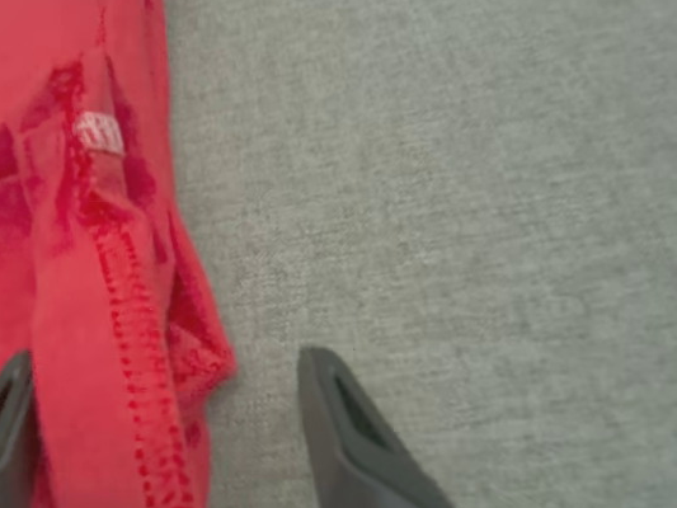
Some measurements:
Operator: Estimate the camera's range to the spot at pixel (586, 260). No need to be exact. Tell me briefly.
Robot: I'd say 13 cm.
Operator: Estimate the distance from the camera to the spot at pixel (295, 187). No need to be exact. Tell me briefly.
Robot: 14 cm.
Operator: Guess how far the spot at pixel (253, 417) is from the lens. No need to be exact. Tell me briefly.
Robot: 11 cm.
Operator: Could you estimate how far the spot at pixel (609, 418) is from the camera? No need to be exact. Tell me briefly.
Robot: 11 cm from the camera.
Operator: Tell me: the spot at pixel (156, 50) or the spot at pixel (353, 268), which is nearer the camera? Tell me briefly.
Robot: Looks like the spot at pixel (353, 268).
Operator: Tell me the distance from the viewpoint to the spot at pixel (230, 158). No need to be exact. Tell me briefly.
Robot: I'd estimate 15 cm.
